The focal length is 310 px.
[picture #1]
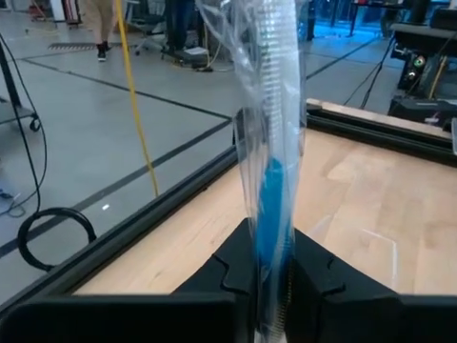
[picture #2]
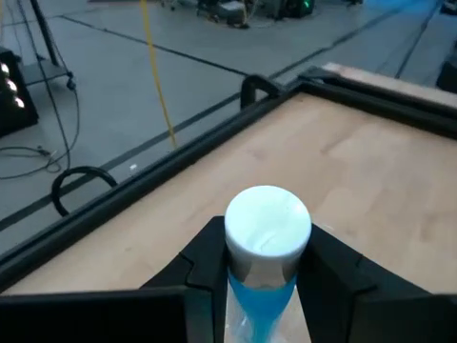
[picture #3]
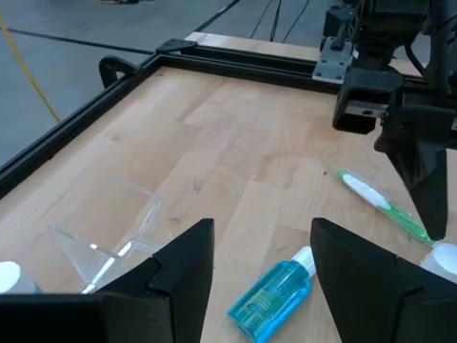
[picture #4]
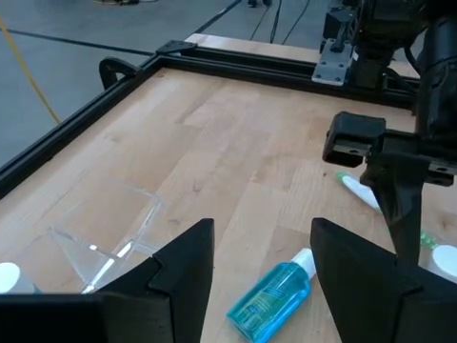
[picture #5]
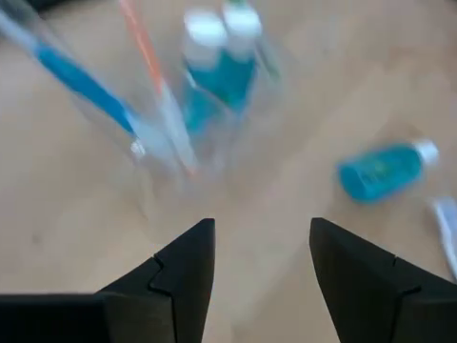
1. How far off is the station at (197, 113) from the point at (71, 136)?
0.10 m
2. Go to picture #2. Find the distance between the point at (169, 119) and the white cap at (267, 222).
2.12 m
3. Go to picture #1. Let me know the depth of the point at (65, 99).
3.01 m
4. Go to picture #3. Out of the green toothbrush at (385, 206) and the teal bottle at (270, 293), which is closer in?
The teal bottle
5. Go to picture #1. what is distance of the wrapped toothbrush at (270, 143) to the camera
0.07 m
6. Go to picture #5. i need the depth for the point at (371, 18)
0.37 m
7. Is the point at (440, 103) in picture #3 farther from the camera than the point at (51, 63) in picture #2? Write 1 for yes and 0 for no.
0
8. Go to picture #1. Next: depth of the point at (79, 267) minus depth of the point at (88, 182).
-1.58 m
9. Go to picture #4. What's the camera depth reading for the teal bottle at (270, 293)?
0.24 m
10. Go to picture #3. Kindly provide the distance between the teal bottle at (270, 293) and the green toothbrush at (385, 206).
0.16 m
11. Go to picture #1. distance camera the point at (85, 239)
1.43 m
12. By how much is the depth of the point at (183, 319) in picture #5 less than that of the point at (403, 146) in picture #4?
0.13 m
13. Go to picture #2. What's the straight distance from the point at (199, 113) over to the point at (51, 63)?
1.41 m
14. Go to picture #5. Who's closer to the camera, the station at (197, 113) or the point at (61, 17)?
The station at (197, 113)
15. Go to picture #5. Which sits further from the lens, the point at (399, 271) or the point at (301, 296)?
The point at (301, 296)
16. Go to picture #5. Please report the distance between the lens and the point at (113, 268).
0.20 m
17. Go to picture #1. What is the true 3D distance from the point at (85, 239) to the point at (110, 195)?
0.37 m
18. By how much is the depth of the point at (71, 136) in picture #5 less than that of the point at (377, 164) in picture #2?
0.16 m
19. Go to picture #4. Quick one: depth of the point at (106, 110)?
0.47 m
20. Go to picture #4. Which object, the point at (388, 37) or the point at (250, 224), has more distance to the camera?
The point at (388, 37)
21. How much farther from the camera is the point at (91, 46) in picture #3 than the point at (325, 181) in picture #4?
2.38 m
